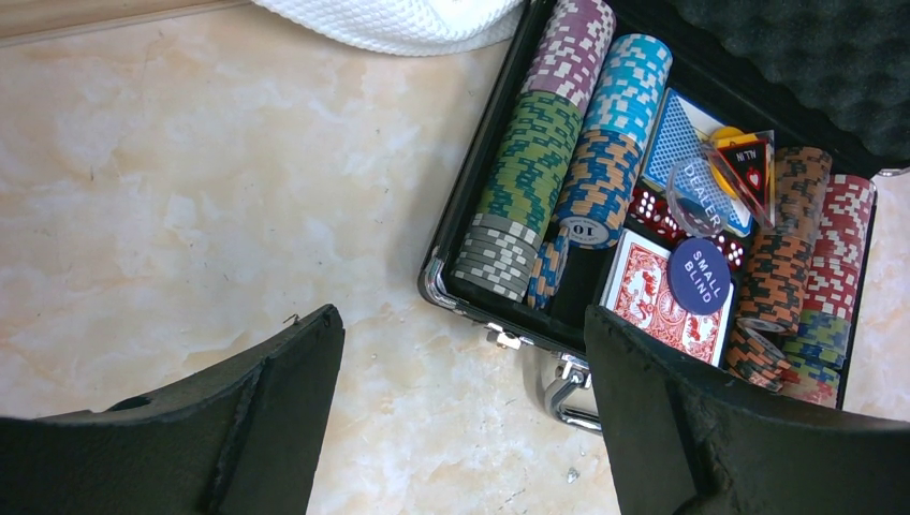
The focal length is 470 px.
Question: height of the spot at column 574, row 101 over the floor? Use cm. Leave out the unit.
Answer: 4.7

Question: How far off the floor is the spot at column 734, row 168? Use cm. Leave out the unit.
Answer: 4.2

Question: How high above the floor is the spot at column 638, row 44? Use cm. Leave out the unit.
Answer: 4.4

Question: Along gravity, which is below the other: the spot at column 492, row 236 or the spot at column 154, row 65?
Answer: spot at column 154, row 65

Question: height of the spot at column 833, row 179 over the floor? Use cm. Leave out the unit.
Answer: 4.0

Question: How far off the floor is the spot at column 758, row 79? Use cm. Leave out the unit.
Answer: 4.5

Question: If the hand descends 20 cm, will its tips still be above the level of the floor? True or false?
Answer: False

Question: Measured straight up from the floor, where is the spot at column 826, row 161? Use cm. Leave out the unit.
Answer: 4.7

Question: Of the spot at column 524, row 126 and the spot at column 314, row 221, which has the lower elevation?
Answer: spot at column 314, row 221

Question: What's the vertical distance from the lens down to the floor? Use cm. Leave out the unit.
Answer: 25.3

